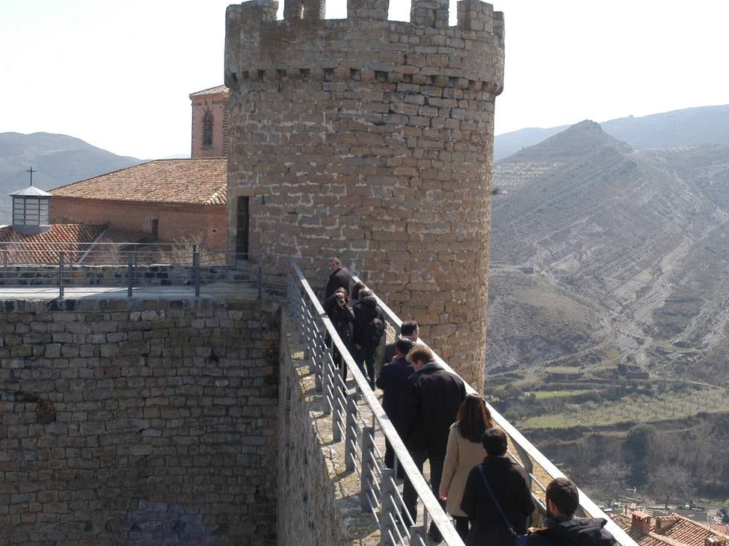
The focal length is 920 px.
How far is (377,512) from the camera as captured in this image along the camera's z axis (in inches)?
190

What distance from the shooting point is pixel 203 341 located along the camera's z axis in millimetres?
10547

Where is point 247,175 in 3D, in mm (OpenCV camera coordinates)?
(-1388, -1169, 11047)

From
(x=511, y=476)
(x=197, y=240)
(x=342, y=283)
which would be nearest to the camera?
(x=511, y=476)

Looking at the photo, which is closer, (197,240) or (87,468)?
(87,468)

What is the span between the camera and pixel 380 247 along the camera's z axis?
1043 centimetres

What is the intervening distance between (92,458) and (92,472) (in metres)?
0.16

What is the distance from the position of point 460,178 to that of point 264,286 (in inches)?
105

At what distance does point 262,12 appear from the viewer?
10.6 m

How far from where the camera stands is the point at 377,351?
9290 millimetres

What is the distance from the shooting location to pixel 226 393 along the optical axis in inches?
416

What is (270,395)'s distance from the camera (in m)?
10.6

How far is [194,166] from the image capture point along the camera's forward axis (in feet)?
97.6

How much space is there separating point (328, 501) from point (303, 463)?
172 centimetres

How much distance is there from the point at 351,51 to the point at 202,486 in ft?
17.0

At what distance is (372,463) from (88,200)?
89.6ft

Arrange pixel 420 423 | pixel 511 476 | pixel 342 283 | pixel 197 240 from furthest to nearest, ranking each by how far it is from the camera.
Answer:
pixel 197 240, pixel 342 283, pixel 420 423, pixel 511 476

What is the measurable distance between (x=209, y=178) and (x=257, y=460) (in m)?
17.7

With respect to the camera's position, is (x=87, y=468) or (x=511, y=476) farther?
(x=87, y=468)

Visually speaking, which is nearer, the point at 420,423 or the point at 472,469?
the point at 472,469

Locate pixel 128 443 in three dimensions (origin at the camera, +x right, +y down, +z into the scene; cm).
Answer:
(-265, 191, 1051)

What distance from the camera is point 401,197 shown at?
1039 cm

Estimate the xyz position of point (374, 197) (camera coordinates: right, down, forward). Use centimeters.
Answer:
(12, -85, 1036)
